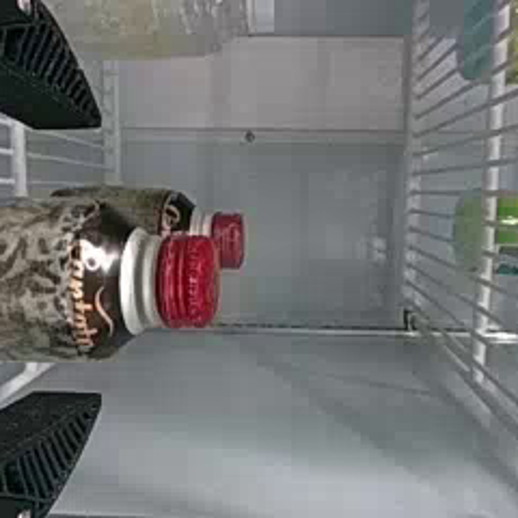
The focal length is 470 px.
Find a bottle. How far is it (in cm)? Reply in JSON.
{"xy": [24, 279], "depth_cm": 16.1}
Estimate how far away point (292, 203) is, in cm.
45.9
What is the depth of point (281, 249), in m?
0.465
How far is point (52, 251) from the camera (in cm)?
16.3
